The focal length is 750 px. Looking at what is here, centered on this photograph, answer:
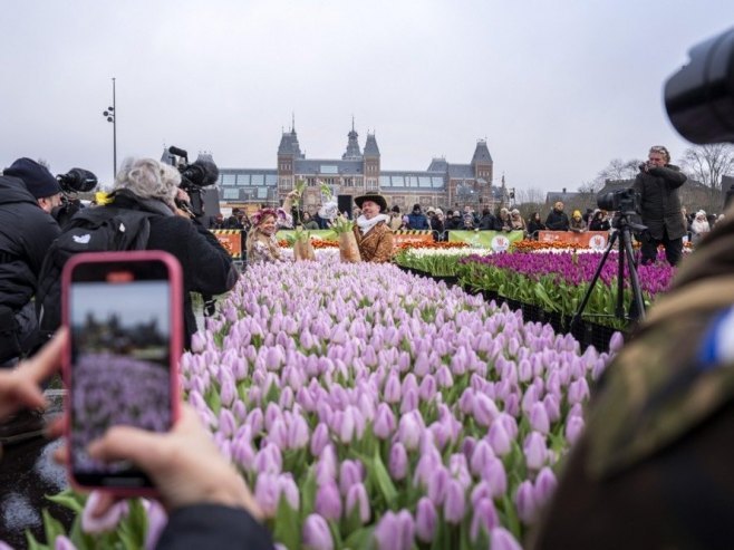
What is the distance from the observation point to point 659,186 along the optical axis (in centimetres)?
1091

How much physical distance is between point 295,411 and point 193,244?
9.45 feet

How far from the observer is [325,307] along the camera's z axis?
4.12 metres

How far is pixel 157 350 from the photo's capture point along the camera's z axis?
0.86 m

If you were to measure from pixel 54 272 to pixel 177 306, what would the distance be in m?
3.58

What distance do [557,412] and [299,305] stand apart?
92.7 inches

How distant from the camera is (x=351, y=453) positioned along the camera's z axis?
1.51 metres

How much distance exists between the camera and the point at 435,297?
4.53 metres

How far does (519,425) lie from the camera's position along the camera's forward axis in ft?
5.94

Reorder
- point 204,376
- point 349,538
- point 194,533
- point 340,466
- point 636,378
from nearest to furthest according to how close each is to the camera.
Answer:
point 636,378 → point 194,533 → point 349,538 → point 340,466 → point 204,376

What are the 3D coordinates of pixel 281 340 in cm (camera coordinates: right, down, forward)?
(-33, 26, 291)

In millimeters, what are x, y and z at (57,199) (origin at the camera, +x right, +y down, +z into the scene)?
(-2573, -631, 6227)

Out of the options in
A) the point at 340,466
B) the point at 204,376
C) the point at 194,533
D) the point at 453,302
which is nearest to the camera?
the point at 194,533

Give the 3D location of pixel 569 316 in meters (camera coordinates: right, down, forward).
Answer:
(1.67, 0.34, 6.20)

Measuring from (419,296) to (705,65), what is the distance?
3597mm

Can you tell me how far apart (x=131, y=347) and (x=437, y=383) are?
54.3 inches

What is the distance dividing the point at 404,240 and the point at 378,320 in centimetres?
1700

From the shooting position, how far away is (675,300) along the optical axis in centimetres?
70

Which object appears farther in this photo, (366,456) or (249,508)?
(366,456)

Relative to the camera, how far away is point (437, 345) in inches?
101

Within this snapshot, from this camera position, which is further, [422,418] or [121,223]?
[121,223]

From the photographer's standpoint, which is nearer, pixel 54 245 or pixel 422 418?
pixel 422 418

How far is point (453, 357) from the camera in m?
2.31
